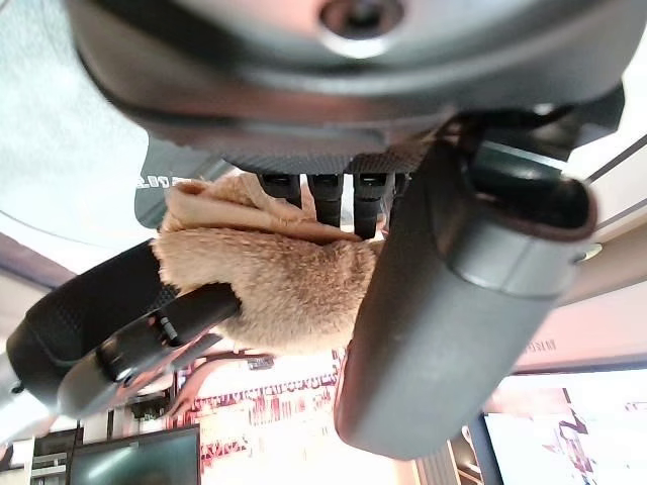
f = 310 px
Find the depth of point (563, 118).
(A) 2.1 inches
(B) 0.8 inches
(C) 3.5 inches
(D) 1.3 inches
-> (A)
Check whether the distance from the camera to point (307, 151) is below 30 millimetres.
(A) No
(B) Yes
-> (A)
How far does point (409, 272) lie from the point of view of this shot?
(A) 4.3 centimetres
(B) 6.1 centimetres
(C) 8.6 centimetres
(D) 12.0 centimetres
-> (B)
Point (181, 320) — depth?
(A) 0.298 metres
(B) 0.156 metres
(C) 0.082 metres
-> (B)
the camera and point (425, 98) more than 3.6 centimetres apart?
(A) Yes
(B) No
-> (A)
